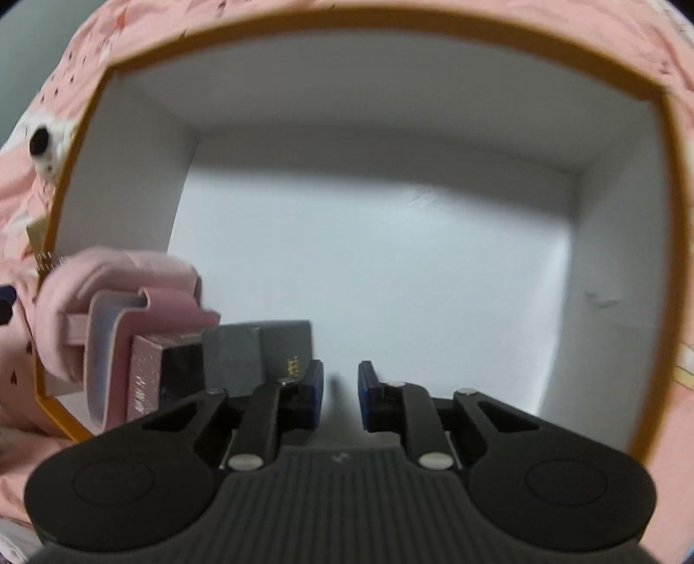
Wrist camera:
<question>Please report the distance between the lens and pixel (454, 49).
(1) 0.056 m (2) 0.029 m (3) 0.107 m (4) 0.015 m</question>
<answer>3</answer>
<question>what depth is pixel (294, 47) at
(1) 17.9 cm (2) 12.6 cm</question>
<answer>2</answer>
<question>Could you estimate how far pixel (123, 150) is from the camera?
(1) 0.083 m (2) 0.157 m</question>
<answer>2</answer>
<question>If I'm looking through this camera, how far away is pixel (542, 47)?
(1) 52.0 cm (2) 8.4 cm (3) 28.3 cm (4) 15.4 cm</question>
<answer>2</answer>
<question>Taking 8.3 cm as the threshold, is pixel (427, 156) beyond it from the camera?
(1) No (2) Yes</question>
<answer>2</answer>
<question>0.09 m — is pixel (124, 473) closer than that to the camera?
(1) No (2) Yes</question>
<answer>2</answer>
